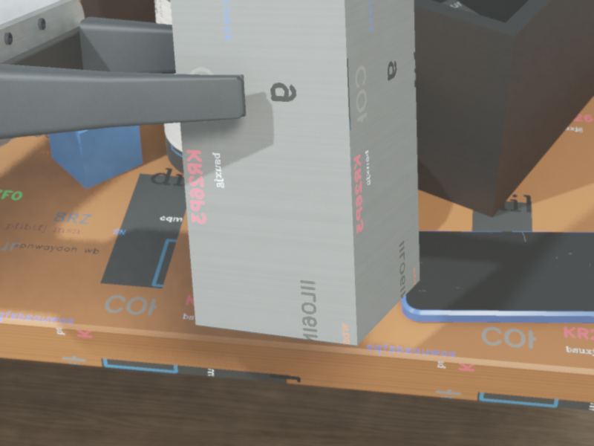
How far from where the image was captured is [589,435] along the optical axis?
145.7 centimetres

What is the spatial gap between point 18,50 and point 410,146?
0.532 ft

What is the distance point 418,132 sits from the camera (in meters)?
0.736

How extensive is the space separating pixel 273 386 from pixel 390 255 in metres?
1.021

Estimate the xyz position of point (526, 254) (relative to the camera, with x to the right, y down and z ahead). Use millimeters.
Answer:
(125, 17, 702)

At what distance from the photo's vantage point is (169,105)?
0.462 m

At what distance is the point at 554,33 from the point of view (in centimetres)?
71.9

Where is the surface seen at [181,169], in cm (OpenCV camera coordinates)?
(-6.8, -3.2, 76.1)

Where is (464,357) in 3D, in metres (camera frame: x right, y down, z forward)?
(0.085, 0.068, 0.652)

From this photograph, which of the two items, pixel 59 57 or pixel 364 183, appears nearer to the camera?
pixel 364 183

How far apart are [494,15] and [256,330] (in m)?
0.461

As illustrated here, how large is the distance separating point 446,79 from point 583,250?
12.0 cm

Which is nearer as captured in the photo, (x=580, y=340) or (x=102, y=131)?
(x=580, y=340)

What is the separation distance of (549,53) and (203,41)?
30.7 cm

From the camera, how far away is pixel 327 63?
45.6 centimetres

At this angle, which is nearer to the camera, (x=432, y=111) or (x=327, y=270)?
(x=327, y=270)

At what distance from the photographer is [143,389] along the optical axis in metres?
1.511

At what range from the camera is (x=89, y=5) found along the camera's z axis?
83.2cm

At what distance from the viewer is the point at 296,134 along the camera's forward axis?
1.542ft

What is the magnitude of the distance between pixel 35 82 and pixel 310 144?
10.2cm

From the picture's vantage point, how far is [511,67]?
2.222 ft

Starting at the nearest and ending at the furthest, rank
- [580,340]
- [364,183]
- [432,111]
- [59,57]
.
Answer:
[364,183] → [59,57] → [580,340] → [432,111]

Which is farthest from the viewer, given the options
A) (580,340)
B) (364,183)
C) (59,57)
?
(580,340)
